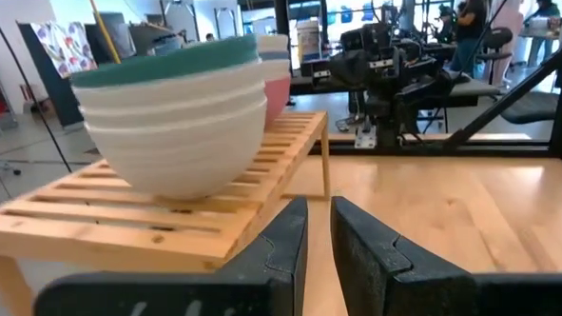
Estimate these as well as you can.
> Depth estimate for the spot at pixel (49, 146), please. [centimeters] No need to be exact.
The camera is separated from the spot at pixel (49, 146) by 409cm.
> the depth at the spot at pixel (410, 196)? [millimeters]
The distance between the lens and the spot at pixel (410, 196) is 554mm.
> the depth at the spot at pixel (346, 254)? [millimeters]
The camera sees the spot at pixel (346, 254) at a depth of 83mm.
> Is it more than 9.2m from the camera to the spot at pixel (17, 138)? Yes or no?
No
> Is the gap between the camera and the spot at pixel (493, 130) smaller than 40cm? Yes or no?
No
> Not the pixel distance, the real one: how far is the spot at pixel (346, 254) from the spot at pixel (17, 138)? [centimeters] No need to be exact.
Measured in 3D, the distance from the spot at pixel (346, 254) to the spot at pixel (17, 138) is 593cm.
